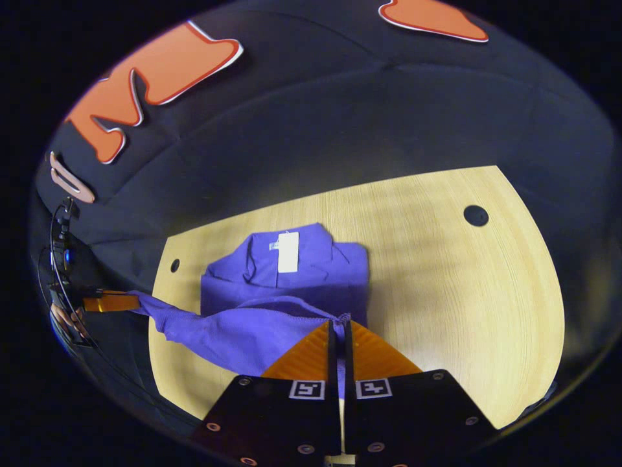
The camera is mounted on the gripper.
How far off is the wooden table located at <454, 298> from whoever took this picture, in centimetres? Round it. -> 26 cm
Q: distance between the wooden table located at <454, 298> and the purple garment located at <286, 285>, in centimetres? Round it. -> 30 cm
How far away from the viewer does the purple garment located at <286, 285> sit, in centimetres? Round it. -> 38 cm
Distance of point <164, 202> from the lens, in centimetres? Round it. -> 43 cm
